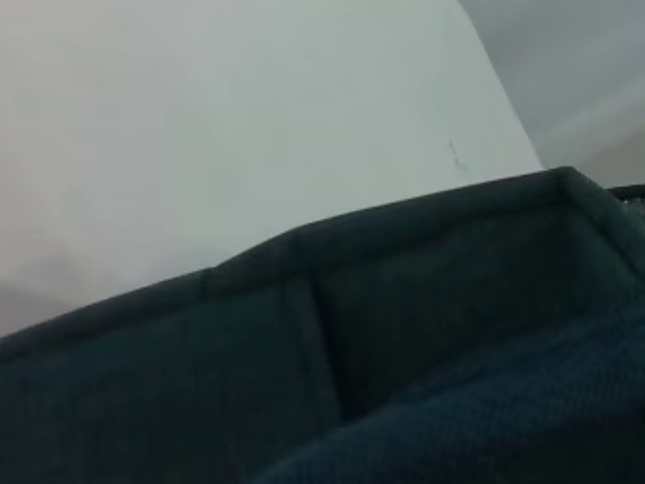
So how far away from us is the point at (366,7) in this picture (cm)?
68.0 centimetres

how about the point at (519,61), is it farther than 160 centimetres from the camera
no

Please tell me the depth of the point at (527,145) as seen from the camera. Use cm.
82.2 centimetres

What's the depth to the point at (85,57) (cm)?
43.2 centimetres

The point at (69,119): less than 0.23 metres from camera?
no

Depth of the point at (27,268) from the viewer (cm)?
36.0 centimetres

